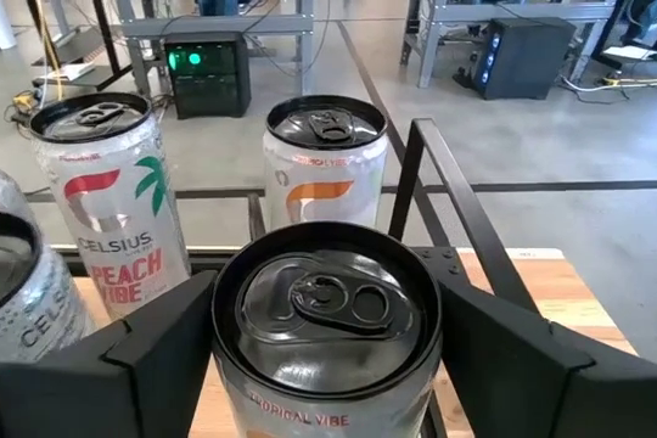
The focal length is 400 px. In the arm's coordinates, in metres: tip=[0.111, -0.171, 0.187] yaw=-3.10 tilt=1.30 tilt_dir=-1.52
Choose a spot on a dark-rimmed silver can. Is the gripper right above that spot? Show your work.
Dark-rimmed silver can: pixel (326, 305)
Spot straight below the gripper: (326, 287)
Offset right in the image ~ -0.002 m
Offset up in the image ~ -0.015 m
Image right, in the arm's axes = (cos(yaw), sin(yaw)) = (cos(-3.10), sin(-3.10)) = (-0.999, -0.042)
Image up, in the arm's axes = (-sin(yaw), cos(yaw)) = (0.042, -0.999)
Move = offset right * image right + offset up * image up = -0.002 * (-0.999, -0.042) + (-0.015) * (0.042, -0.999) = (0.001, 0.015) m
New position = tip + move = (0.111, -0.171) + (0.001, 0.015) = (0.112, -0.156) m
Length of the move = sqrt(0.001**2 + 0.015**2) = 0.015 m
Lined up (within 0.02 m)? 0.015 < 0.02, so yes
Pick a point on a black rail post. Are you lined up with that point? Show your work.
Black rail post: pixel (409, 169)
Spot straight below the gripper: (326, 287)
Offset right in the image ~ 0.063 m
Offset up in the image ~ 0.139 m
Image right, in the arm's axes = (cos(yaw), sin(yaw)) = (cos(-3.10), sin(-3.10)) = (-0.999, -0.042)
Image up, in the arm's axes = (-sin(yaw), cos(yaw)) = (0.042, -0.999)
Move = offset right * image right + offset up * image up = 0.063 * (-0.999, -0.042) + 0.139 * (0.042, -0.999) = (-0.057, -0.142) m
New position = tip + move = (0.111, -0.171) + (-0.057, -0.142) = (0.054, -0.313) m
Length of the move = sqrt((-0.057)**2 + (-0.142)**2) = 0.153 m
Lined up (within 0.02 m)? 0.153 >= 0.02, so no
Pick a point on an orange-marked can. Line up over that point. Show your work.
Orange-marked can: pixel (326, 146)
Spot straight below the gripper: (326, 287)
Offset right in the image ~ 0.005 m
Offset up in the image ~ 0.070 m
Image right, in the arm's axes = (cos(yaw), sin(yaw)) = (cos(-3.10), sin(-3.10)) = (-0.999, -0.042)
Image up, in the arm's axes = (-sin(yaw), cos(yaw)) = (0.042, -0.999)
Move = offset right * image right + offset up * image up = 0.005 * (-0.999, -0.042) + 0.070 * (0.042, -0.999) = (-0.002, -0.070) m
New position = tip + move = (0.111, -0.171) + (-0.002, -0.070) = (0.109, -0.241) m
Length of the move = sqrt((-0.002)**2 + (-0.070)**2) = 0.070 m
Lined up before moving (within 0.02 m)? 0.070 >= 0.02, so no
